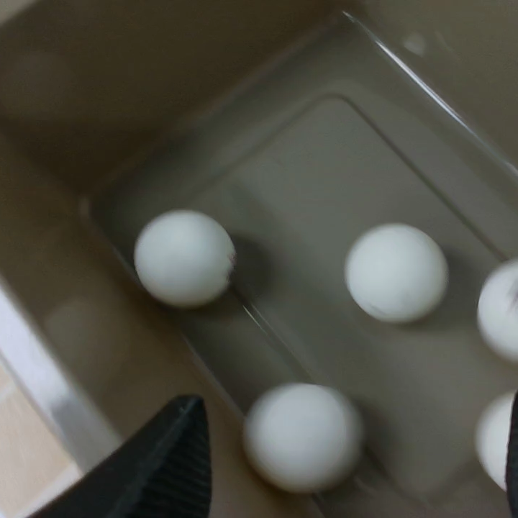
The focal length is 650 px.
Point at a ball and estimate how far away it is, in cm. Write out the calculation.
Pixel: (396, 260)
Edges: (344, 273), (447, 273)
Size in pixels = 447 - 344 = 103 px
Physical size ≈ 4.1 cm
Depth = focal length × physical size / size in pixels = 650 × 4.1 / 103 = 25.9 cm
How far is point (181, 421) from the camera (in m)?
0.104
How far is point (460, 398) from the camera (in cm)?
26.5
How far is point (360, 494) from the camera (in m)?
0.257
